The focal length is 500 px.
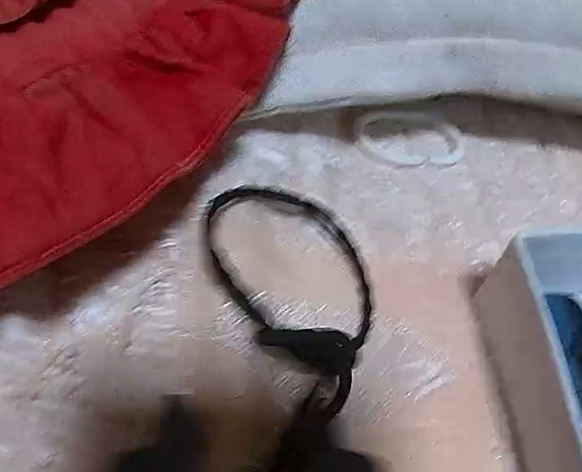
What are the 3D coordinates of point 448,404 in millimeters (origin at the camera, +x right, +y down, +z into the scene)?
(49, 50, 141)

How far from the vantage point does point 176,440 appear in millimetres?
98

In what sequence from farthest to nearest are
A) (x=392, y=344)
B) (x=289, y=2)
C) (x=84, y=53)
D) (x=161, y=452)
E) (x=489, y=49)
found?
(x=489, y=49)
(x=289, y=2)
(x=392, y=344)
(x=84, y=53)
(x=161, y=452)

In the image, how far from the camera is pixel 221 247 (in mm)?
146

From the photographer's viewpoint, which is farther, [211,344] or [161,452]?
[211,344]

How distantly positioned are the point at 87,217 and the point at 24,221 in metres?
0.016

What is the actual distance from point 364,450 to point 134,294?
0.251 feet

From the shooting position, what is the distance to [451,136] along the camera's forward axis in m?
0.231

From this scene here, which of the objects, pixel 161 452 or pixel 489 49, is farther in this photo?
pixel 489 49

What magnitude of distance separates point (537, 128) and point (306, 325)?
19.8 centimetres

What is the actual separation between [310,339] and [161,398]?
1.69 inches

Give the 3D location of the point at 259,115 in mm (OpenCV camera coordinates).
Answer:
(-11, -44, 178)

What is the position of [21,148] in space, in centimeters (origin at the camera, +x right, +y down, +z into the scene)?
(-6.7, -2.4, 11.1)

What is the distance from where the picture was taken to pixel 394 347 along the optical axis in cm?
15.1

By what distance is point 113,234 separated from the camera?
141 millimetres

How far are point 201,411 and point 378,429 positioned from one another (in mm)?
50

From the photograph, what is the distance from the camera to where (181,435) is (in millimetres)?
101

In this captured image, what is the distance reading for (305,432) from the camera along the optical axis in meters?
0.121

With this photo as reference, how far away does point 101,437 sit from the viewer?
0.114 metres

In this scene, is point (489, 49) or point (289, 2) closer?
point (289, 2)

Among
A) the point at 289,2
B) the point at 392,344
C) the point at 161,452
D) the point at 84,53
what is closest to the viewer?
the point at 161,452

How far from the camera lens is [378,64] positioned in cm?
18.7

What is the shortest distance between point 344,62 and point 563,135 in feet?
0.512
